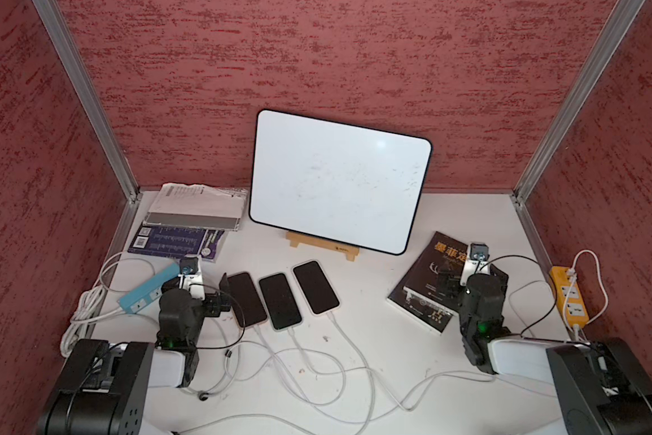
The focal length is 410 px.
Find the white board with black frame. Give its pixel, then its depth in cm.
(355, 186), 98.3 cm
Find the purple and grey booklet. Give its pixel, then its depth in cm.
(186, 220), 111.3 cm
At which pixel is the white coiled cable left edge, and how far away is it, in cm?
(84, 314), 98.0 cm
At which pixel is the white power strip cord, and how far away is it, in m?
(572, 273), 1.016 m
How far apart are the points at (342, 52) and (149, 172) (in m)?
0.670
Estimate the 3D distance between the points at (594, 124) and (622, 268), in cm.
34.4
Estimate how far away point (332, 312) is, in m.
0.966
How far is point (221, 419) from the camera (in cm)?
82.7
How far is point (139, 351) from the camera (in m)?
0.501
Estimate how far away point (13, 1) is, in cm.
78.0
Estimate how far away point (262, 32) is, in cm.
90.0
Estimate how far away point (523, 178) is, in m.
1.226
